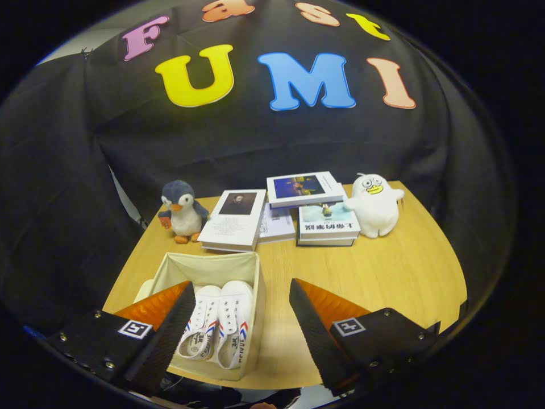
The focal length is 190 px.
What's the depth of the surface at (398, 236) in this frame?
500mm

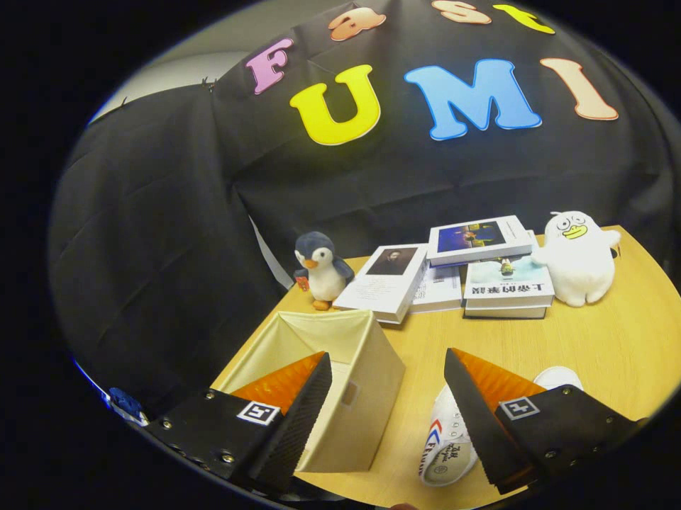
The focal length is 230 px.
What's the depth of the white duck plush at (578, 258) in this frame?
240mm

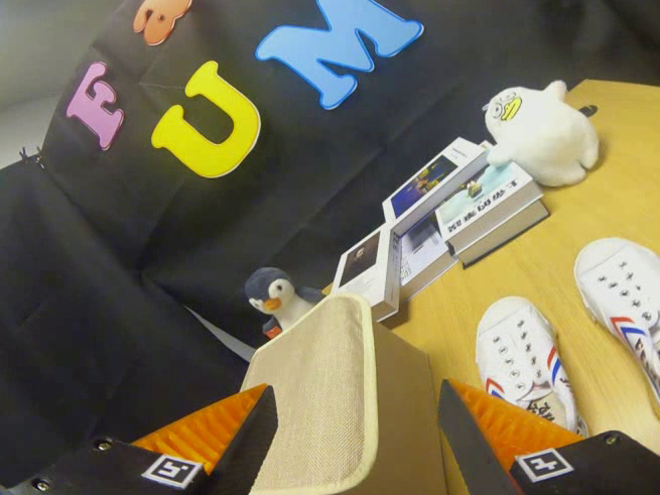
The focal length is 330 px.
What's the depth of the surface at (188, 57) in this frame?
746mm

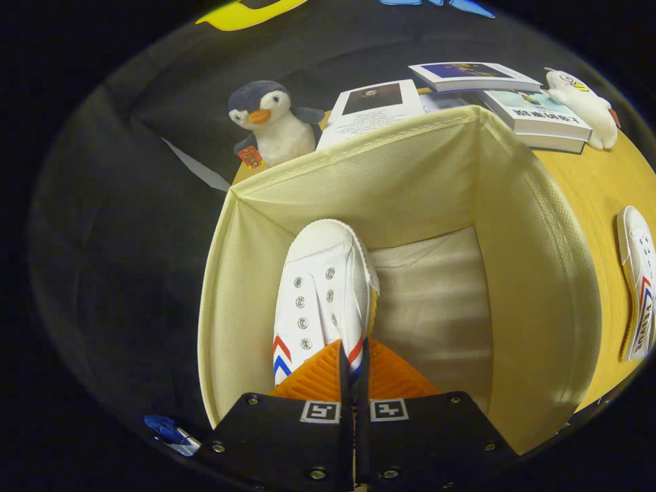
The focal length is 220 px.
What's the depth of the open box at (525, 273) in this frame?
91mm

